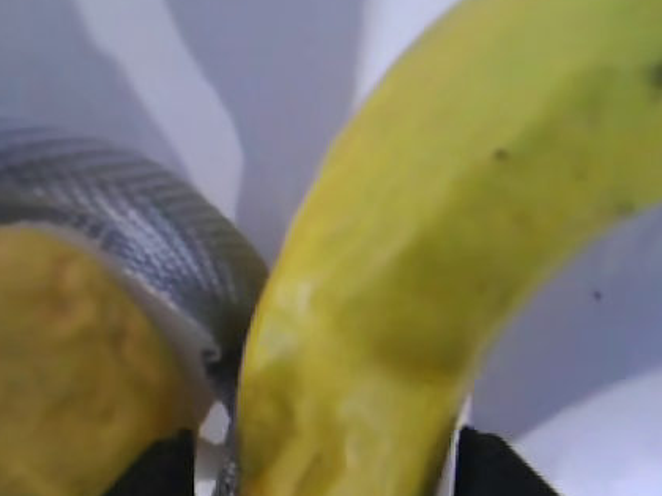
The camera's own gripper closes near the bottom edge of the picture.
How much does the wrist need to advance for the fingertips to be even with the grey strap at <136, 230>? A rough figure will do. Something like 3 centimetres.
